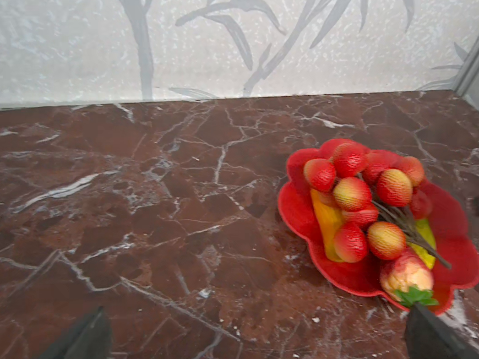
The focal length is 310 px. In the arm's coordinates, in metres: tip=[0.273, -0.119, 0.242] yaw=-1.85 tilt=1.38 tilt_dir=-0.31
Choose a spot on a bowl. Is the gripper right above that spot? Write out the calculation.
Bowl: pixel (449, 216)
Where the gripper would land: below the picture
Gap right in the picture ≈ 0.299 m
Gap up in the picture ≈ 0.232 m
Picture right, in the arm's axes = (cos(yaw), sin(yaw)) = (cos(-1.85), sin(-1.85)) = (-0.276, -0.961)
Picture up, in the arm's axes = (-sin(yaw), cos(yaw)) = (0.961, -0.276)
Move = gap right * picture right + gap up * picture up = 0.299 * (-0.276, -0.961) + 0.232 * (0.961, -0.276) = (0.140, -0.351) m
Target = tip + move = (0.273, -0.119) + (0.140, -0.351) = (0.413, -0.470) m
Distance to move = sqrt(0.140^2 + (-0.351)^2) = 0.378 m
Lined up (within 0.02 m)? 0.378 >= 0.02, so no
